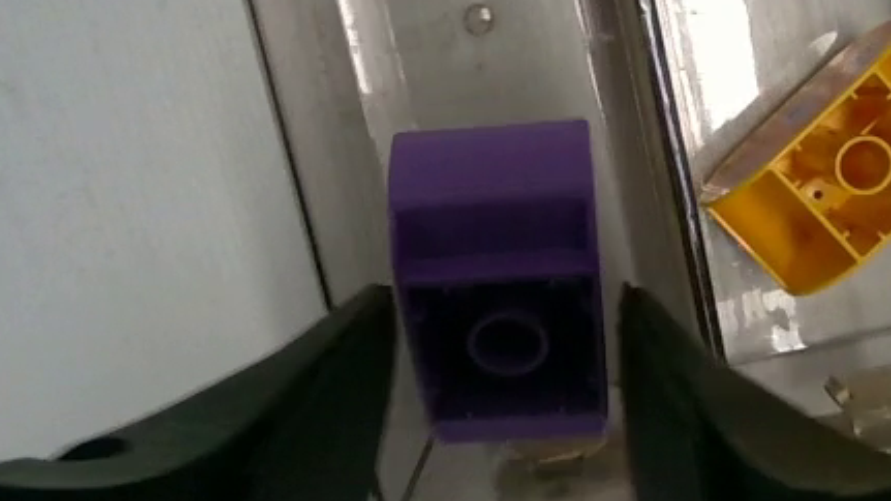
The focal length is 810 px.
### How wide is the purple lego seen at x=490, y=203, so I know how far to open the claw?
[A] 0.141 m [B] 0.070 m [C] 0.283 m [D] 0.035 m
[D]

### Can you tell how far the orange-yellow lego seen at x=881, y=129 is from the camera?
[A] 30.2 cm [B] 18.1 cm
[B]

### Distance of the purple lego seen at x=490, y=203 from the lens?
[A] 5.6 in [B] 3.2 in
[A]

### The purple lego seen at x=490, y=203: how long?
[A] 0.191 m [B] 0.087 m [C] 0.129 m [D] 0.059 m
[D]

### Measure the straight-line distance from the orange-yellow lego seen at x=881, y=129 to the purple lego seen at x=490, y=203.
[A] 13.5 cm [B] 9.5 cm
[B]

